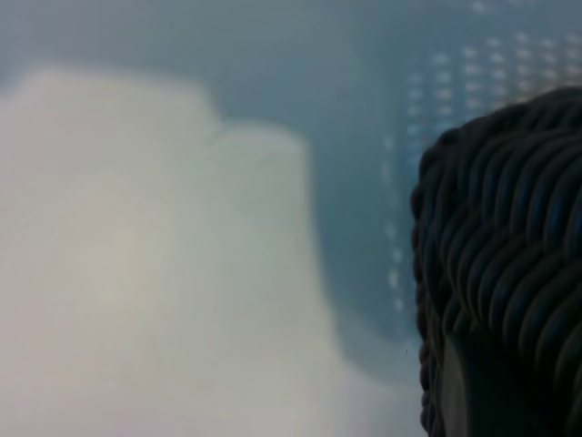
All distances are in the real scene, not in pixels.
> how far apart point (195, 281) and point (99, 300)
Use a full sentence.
Measured in 3D, the distance from point (195, 281) to point (99, 300) is 4.5 cm.
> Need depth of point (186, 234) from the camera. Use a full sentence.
Judging by eye, point (186, 234) is 21.9 cm from the camera.
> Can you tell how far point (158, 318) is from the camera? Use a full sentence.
The distance between the lens and point (158, 318) is 23.0 cm.
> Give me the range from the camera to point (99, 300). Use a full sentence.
Seen from the camera, point (99, 300) lies at a depth of 22.4 cm.
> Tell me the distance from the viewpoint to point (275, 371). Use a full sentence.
From the lens, point (275, 371) is about 24.2 cm away.
